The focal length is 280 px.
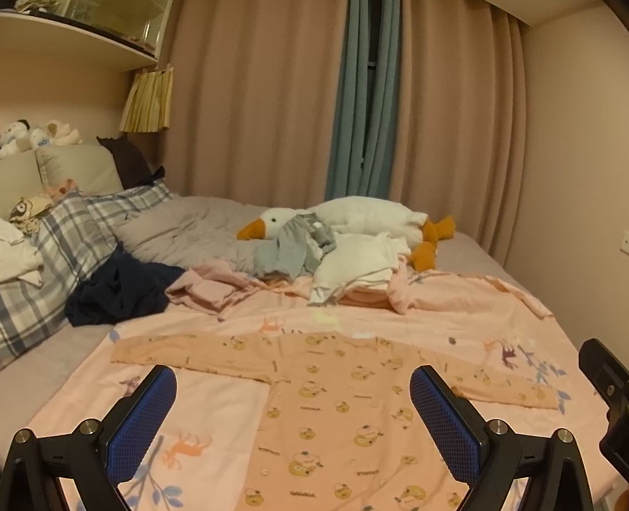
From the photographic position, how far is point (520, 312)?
770mm

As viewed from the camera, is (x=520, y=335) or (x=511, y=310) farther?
(x=511, y=310)

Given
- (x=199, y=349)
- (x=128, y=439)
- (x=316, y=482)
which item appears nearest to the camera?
(x=128, y=439)

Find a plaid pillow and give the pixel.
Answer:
(51, 257)

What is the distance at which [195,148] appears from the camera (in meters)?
1.479

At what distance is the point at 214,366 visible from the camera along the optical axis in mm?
483

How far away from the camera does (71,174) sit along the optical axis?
0.770 meters

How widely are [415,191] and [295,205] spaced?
69.7cm

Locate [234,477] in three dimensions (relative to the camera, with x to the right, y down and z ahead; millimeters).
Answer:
(-103, 293, 273)

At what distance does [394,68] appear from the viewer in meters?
1.274

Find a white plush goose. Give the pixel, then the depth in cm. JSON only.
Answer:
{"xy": [364, 221], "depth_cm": 105.9}

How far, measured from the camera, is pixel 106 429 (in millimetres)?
52

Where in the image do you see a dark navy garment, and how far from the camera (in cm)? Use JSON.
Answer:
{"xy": [124, 289], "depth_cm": 52.6}

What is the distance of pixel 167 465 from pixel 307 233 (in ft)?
2.498

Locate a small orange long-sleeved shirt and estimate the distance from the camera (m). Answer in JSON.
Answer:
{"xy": [341, 434], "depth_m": 0.370}

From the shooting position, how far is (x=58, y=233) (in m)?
0.533

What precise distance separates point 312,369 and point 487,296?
680mm

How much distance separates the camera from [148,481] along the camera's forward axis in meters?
0.227

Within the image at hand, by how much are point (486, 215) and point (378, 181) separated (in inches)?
30.21

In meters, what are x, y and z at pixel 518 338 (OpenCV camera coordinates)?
(0.638, 0.232, 0.668)

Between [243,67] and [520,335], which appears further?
[243,67]
